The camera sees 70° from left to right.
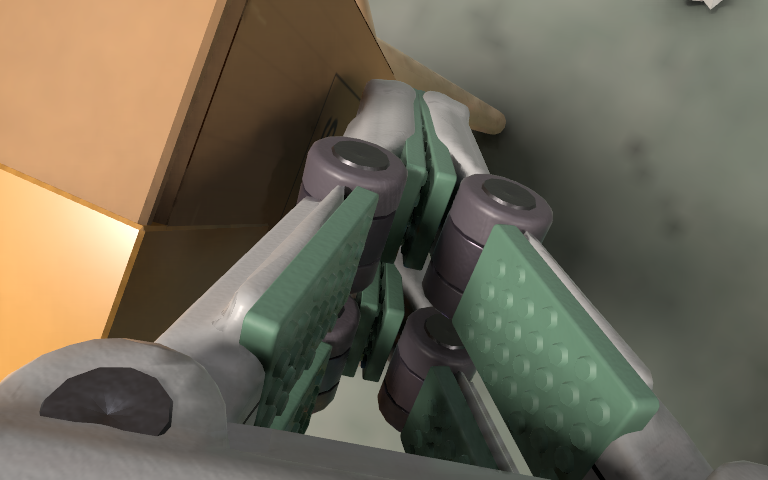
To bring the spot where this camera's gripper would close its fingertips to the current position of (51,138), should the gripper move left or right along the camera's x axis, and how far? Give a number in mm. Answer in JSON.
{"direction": "left", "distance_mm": 50}

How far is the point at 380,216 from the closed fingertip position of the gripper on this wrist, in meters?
0.044

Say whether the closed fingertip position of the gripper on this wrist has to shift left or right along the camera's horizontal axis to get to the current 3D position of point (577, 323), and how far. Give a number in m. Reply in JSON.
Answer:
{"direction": "right", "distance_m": 0.021}

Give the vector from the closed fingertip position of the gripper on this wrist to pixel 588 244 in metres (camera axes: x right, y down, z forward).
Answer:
(0.230, 0.012, 0.496)

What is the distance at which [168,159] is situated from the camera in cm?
7.9

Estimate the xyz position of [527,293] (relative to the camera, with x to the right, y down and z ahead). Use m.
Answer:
(0.019, 0.007, 0.073)

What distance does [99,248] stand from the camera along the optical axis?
8.0 cm

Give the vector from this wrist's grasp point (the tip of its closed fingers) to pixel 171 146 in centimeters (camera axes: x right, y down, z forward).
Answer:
(-3.2, -0.7, -5.0)

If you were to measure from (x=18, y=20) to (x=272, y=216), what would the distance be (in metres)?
0.062

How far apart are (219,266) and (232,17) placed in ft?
0.160

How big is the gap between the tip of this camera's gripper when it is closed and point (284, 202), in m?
0.026

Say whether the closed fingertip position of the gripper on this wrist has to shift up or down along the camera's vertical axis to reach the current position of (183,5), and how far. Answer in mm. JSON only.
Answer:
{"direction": "up", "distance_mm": 26}

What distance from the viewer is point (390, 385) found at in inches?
4.22

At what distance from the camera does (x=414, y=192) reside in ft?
0.304

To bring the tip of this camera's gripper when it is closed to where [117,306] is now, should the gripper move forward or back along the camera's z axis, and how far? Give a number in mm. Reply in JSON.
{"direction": "back", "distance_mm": 49}

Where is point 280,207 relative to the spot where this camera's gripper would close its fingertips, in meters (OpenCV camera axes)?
(-0.026, -0.001, 0.004)

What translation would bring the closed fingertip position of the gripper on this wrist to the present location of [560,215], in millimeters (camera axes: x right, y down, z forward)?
(199, -21, 500)

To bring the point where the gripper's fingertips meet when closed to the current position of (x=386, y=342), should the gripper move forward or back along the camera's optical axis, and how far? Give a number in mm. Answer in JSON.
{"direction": "back", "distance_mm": 18}

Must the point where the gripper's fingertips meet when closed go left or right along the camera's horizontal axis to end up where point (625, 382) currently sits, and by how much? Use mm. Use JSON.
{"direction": "right", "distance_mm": 24}

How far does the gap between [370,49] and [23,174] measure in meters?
0.096
